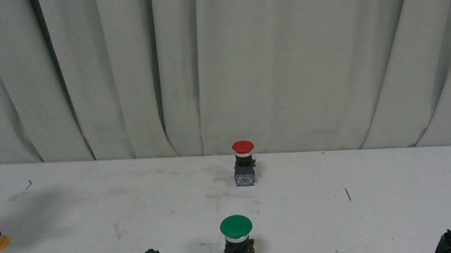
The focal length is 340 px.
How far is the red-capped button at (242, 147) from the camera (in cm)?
59.9
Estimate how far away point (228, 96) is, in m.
0.62
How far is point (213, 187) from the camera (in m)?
0.61
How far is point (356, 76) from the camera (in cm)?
61.4
